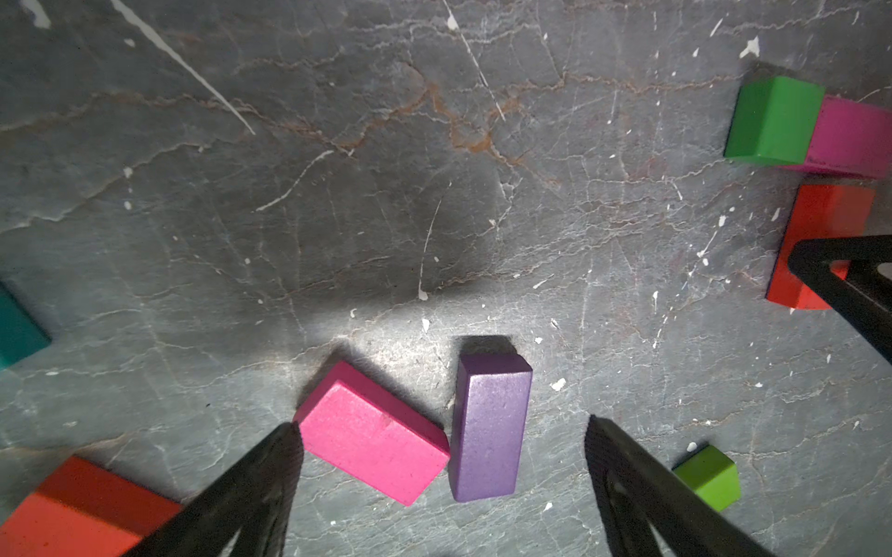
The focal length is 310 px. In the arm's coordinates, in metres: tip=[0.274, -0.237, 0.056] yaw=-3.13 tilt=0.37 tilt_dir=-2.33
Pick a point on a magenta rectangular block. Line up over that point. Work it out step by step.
Magenta rectangular block: pixel (364, 432)
Where the gripper would land: (420, 371)
Error right in the picture ≈ -0.024 m
Error up in the picture ≈ -0.013 m
Picture right, in the arm's axes = (cos(yaw), sin(yaw)) = (cos(-3.13), sin(-3.13)) = (-1.000, -0.012)
Picture up, in the arm's axes = (-sin(yaw), cos(yaw)) = (0.012, -1.000)
Move = error right * picture right + error up * picture up = -0.024 * (-1.000, -0.012) + (-0.013) * (0.012, -1.000) = (0.024, 0.013) m
Goal = tip + move = (0.274, -0.237) + (0.024, 0.013) = (0.298, -0.224) m
Length of the move = sqrt(0.024^2 + 0.013^2) = 0.027 m
Lined up before the move (within 0.02 m)? 0.027 >= 0.02, so no
